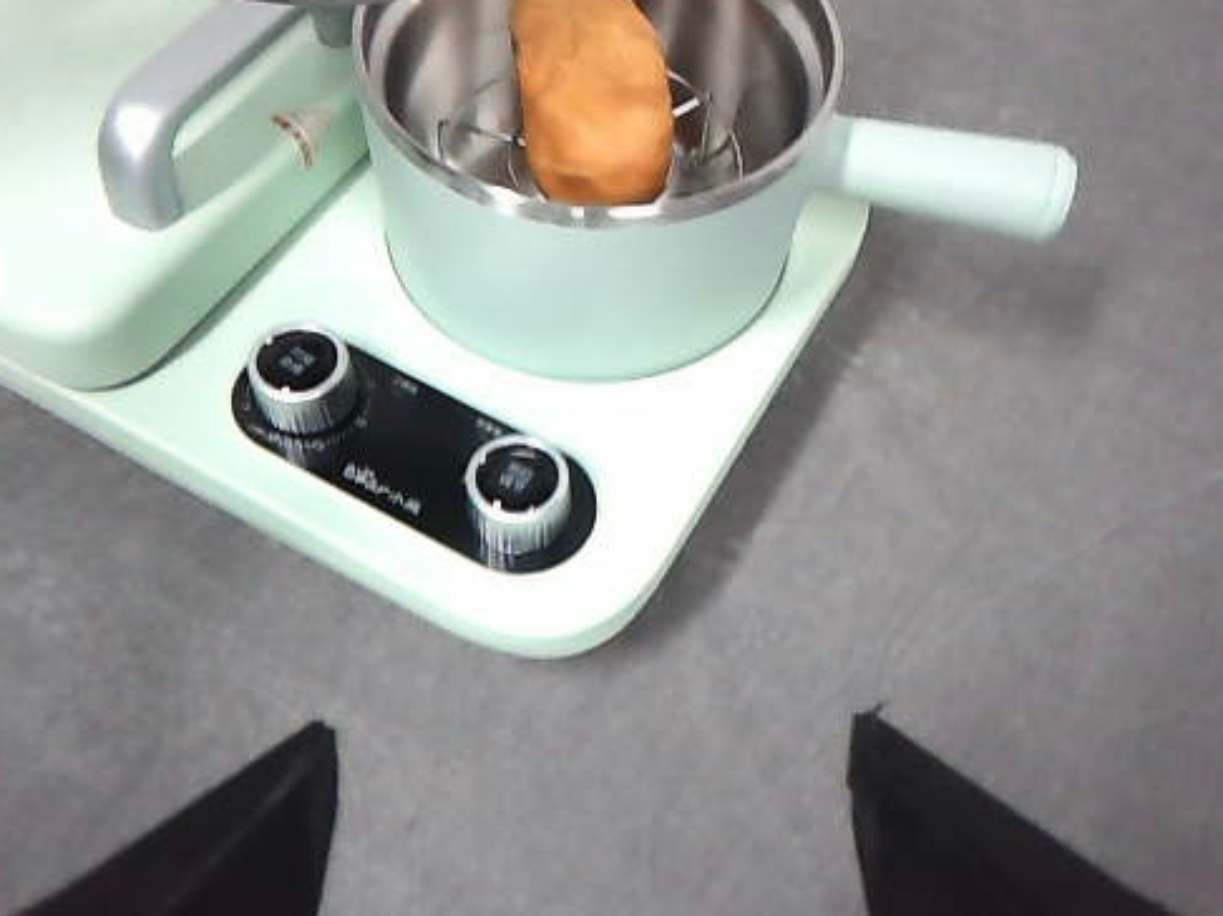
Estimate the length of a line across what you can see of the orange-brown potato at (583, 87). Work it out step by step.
Real size: about 4.7 cm
Edges: (520, 94), (668, 80)
Apparent size = sqrt((668 - 520)^2 + (94 - 80)^2) = 149 px
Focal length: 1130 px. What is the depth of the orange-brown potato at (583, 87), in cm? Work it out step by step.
Depth = focal length * real size / apparent size = 1130 * 4.7 / 149 = 35.6 cm
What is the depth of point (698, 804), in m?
0.38
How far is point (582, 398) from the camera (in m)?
0.40
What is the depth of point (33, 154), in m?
0.40
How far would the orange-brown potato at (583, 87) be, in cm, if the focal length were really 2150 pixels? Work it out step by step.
Depth = focal length * real size / apparent size = 2150 * 4.7 / 149 = 67.8 cm
